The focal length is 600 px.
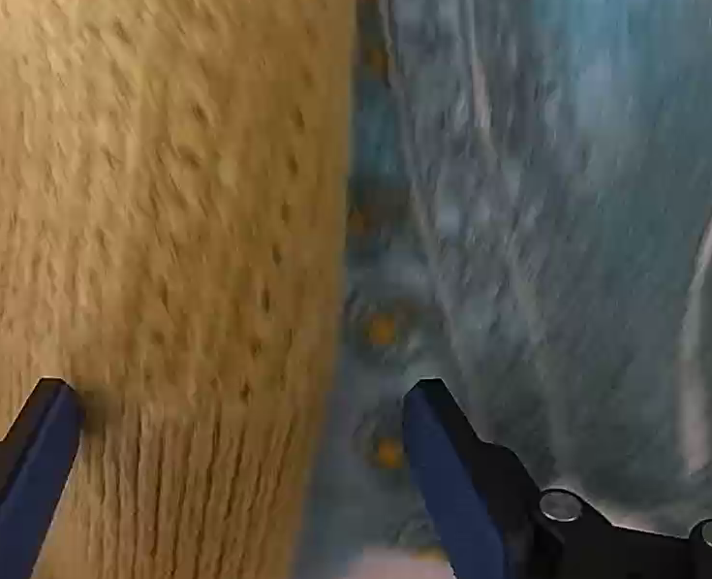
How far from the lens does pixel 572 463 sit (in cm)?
14.4

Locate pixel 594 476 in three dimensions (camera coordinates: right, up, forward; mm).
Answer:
(64, -49, 142)

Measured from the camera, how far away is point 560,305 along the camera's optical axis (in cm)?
14.1

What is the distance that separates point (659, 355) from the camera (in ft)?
0.442

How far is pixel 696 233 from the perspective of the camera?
126 mm

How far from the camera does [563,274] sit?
0.140 meters

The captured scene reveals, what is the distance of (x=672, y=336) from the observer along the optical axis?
13.3 cm

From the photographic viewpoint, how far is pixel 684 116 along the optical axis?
0.400 ft

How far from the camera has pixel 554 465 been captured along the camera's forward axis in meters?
0.146

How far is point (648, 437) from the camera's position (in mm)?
137
